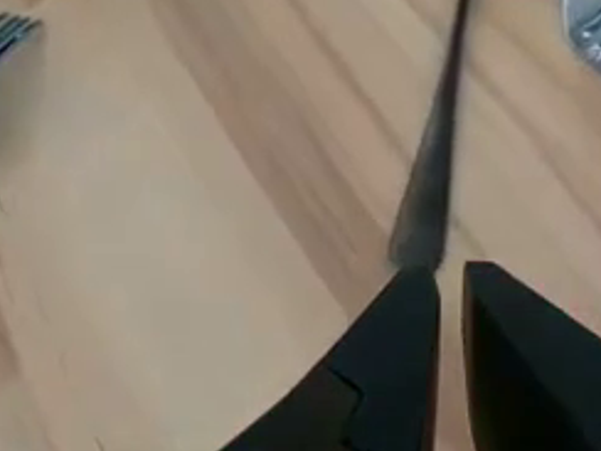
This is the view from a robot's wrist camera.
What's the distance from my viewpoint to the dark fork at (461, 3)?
About 296 mm from the camera.
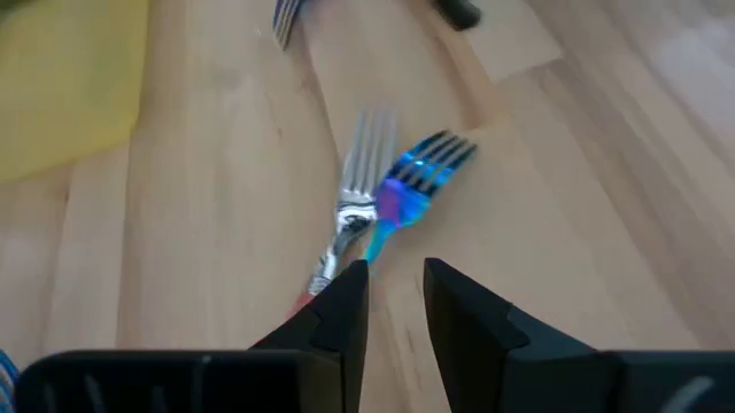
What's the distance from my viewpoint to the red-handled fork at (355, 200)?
About 183 mm from the camera.
